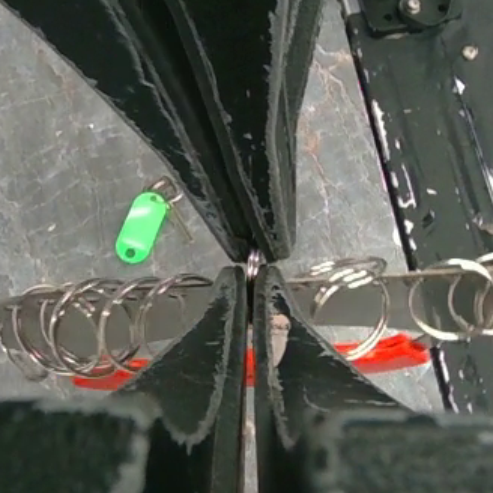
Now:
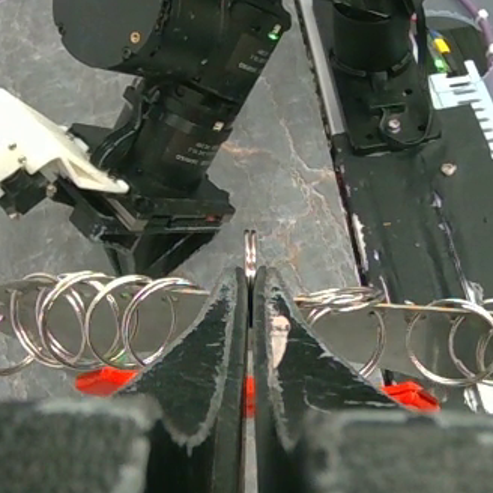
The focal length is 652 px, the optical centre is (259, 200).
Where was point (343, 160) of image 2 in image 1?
[360, 42]
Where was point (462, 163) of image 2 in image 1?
[483, 45]
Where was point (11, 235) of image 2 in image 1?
[17, 127]
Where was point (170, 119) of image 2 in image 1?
moved
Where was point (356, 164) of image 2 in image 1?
[374, 47]
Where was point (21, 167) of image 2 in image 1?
moved
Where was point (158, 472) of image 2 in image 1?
on the gripper
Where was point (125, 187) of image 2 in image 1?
moved
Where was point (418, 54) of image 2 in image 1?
out of view
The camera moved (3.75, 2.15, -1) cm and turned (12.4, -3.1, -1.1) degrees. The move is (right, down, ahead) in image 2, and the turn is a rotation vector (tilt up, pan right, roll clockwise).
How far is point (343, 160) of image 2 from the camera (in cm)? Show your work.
Same point in image 1: (360, 42)
Lens distortion: small
Without the rotation = (360, 42) rotated by (-12.4, 3.1, 1.1) degrees = (395, 188)
Disparity in x = 395 − 343 = 52 px
Pixels from centre = 395 − 259 = 136 px
Depth = (focal length × move right − pixels from centre × move ahead) ÷ disparity = (652 × 3.75 − 136 × (-1)) ÷ 52 = (2445 − (-136)) ÷ 52 = 2581 ÷ 52 = 49.6 cm
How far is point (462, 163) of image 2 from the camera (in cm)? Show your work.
Same point in image 1: (483, 45)
Lens distortion: small
Without the rotation = (483, 45) rotated by (-12.4, 3.1, 1.1) degrees = (518, 192)
Disparity in x = 518 − 462 = 56 px
Pixels from centre = 518 − 259 = 259 px
Depth = (focal length × move right − pixels from centre × move ahead) ÷ disparity = (652 × 3.75 − 259 × (-1)) ÷ 56 = (2445 − (-259)) ÷ 56 = 2704 ÷ 56 = 48.3 cm
